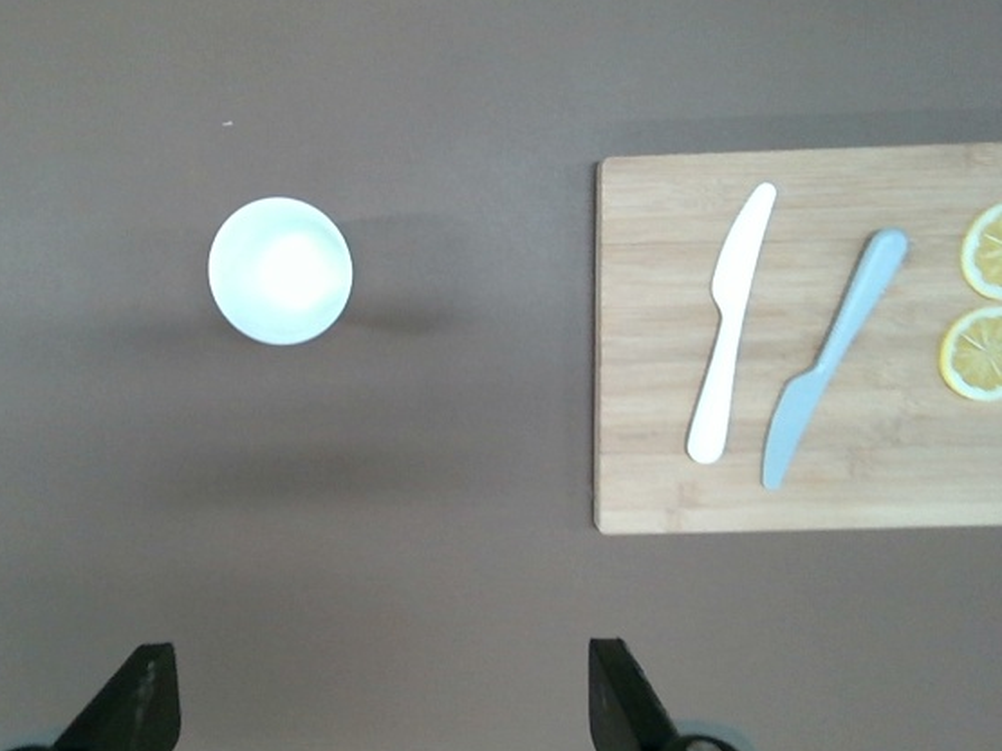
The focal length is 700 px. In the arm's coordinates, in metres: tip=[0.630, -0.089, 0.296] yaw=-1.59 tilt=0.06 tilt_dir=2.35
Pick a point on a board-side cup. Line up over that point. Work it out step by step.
Board-side cup: at (280, 273)
Where the gripper would land: (427, 415)
Gap right in the image ≈ -0.079 m
Gap up in the image ≈ 0.093 m
Image right, in the arm's axes = (cos(yaw), sin(yaw)) = (cos(-1.59), sin(-1.59)) = (-0.019, -1.000)
Image up, in the arm's axes = (-sin(yaw), cos(yaw)) = (1.000, -0.019)
Move = gap right * image right + gap up * image up = -0.079 * (-0.019, -1.000) + 0.093 * (1.000, -0.019) = (0.095, 0.077) m
Goal = tip + move = (0.630, -0.089) + (0.095, 0.077) = (0.725, -0.012) m
Distance to move = sqrt(0.095^2 + 0.077^2) = 0.122 m
Lined up before the move (within 0.02 m)? 0.122 >= 0.02, so no
